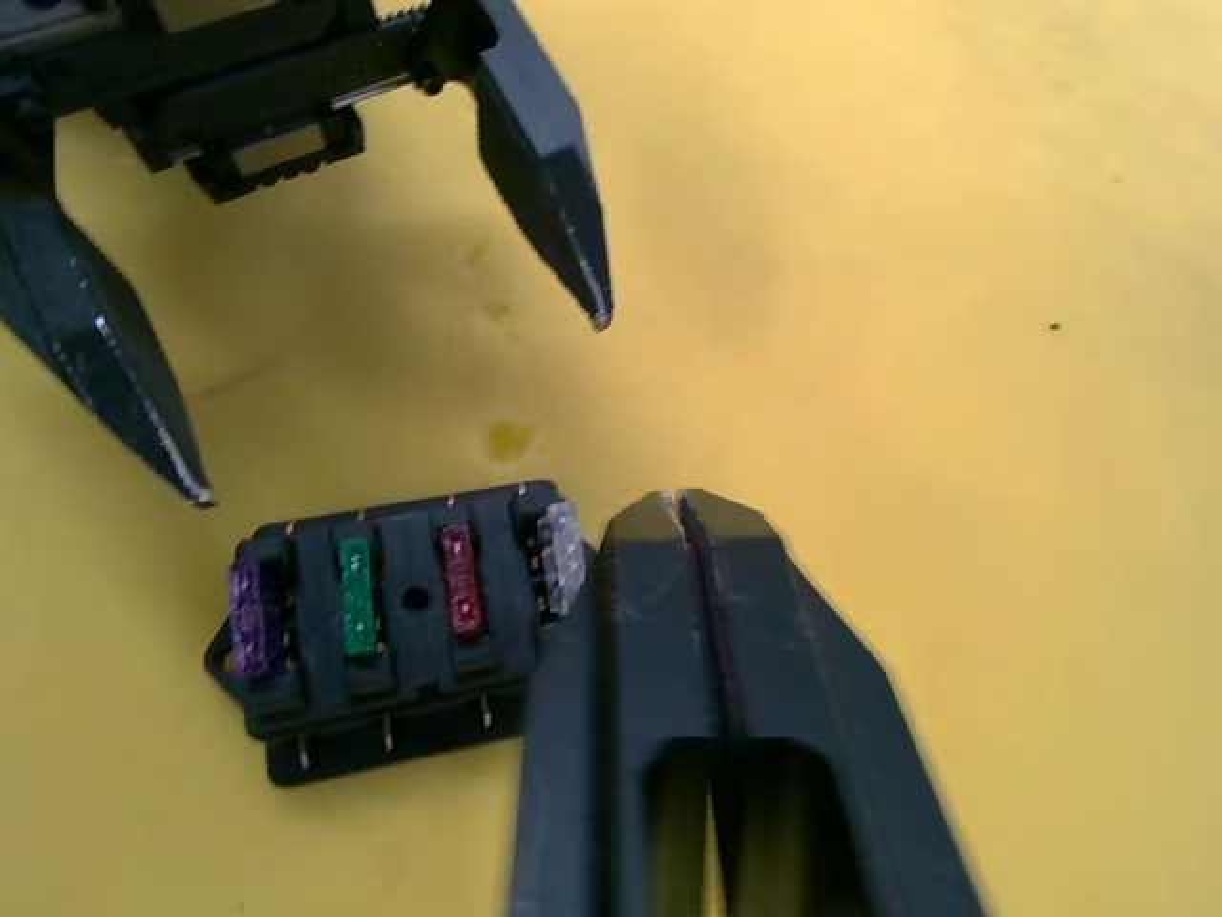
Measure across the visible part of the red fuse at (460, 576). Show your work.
Real span ~ 2.2 cm
Endpoints: (452, 525), (470, 640)
Span in pixels = sqrt((470 - 452)**2 + (640 - 525)**2) = 116 px
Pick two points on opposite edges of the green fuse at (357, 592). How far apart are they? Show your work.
Real span ~ 2.1 cm
Endpoints: (354, 539), (361, 655)
Span in pixels = sqrt((361 - 354)**2 + (655 - 539)**2) = 116 px
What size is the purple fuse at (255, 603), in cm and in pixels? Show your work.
Real span ~ 2.0 cm
Endpoints: (255, 562), (255, 677)
Span in pixels = 677 - 562 = 115 px
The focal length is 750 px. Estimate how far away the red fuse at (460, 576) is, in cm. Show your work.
Distance = focal length * real span / span in pixels = 750 * 2.2 / 116 = 14.2 cm
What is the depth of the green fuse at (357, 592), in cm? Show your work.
Distance = focal length * real span / span in pixels = 750 * 2.1 / 116 = 13.6 cm
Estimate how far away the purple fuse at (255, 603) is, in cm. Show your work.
Distance = focal length * real span / span in pixels = 750 * 2.0 / 115 = 13.0 cm
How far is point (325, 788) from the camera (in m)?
0.15
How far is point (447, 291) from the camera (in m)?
0.19
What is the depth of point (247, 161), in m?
0.16
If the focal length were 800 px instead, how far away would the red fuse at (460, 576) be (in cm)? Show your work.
Distance = focal length * real span / span in pixels = 800 * 2.2 / 116 = 15.2 cm
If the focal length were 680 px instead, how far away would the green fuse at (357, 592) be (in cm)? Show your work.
Distance = focal length * real span / span in pixels = 680 * 2.1 / 116 = 12.3 cm
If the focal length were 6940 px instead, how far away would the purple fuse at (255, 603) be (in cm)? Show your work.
Distance = focal length * real span / span in pixels = 6940 * 2.0 / 115 = 120.7 cm
